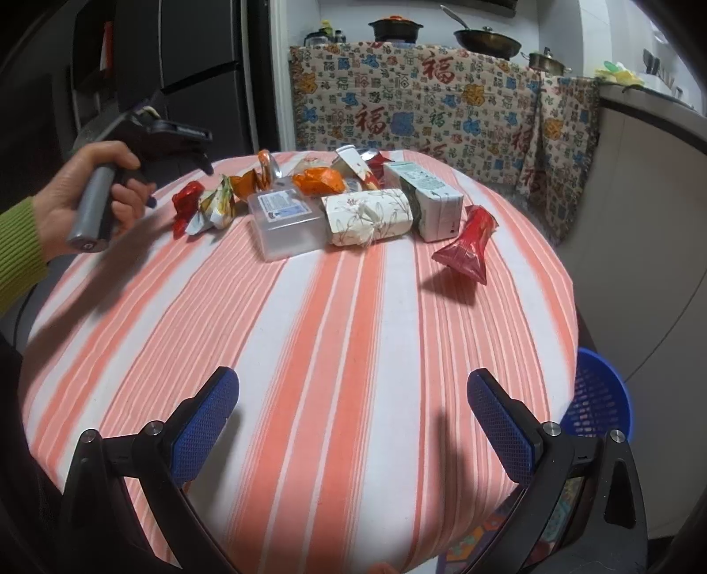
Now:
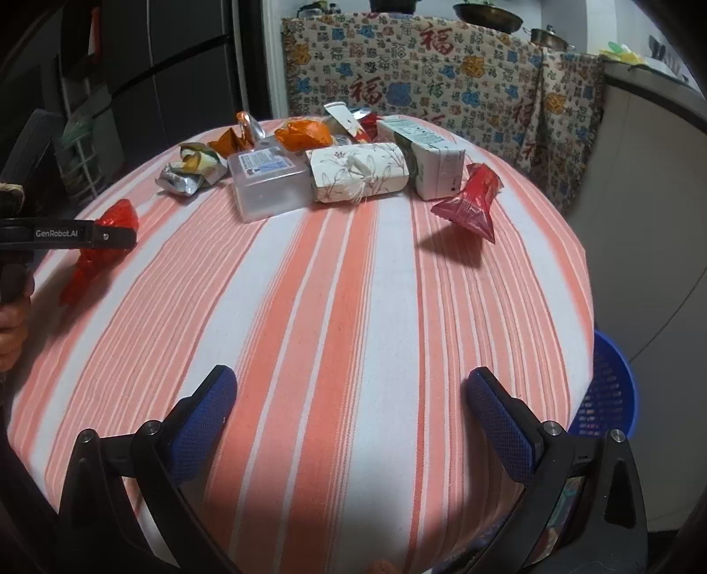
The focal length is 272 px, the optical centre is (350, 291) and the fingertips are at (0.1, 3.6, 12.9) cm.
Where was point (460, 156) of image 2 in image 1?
[459, 201]
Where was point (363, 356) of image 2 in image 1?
[374, 383]
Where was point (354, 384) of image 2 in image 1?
[367, 405]
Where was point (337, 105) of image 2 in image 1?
[347, 149]
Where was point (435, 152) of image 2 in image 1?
[437, 200]
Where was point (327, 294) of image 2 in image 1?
[343, 331]
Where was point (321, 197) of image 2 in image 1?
[335, 241]
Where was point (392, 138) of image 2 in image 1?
[398, 182]
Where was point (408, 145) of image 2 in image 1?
[412, 190]
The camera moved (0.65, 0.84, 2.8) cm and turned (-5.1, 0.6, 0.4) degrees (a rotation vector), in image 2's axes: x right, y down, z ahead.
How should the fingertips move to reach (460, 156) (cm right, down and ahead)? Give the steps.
Match in image 1: (459, 201)
Lens distortion: too large to triangulate
Depth by eye ≈ 19.0 cm
Right of the camera ≈ 9.0 cm
Down from the camera ≈ -11.1 cm
Offset = (right, down, depth) - fingertips = (9.0, -11.1, 19.0) - (0.1, 3.6, 12.9) = (8.9, -14.7, 6.1) cm
Would the fingertips close on that exact spot? no
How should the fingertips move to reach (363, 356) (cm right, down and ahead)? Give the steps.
Match in image 1: (374, 383)
Lens distortion: small
Without the rotation = (374, 383) rotated by (5.1, -0.6, -0.4) degrees = (371, 357)
Shift in x = 371 - 363 = 8 px, too small to triangulate
Depth by eye ≈ 11.9 cm
Right of the camera = (x - centre x) * depth / focal length = (363 - 350) * 11.9 / 272 = 0.6 cm
Down from the camera = (y - centre y) * depth / focal length = (356 - 291) * 11.9 / 272 = 2.8 cm
Offset = (right, down, depth) - fingertips = (0.6, 2.8, 11.9) - (0.1, 3.6, 12.9) = (0.5, -0.8, -1.0) cm
Would the fingertips close on that exact spot? yes
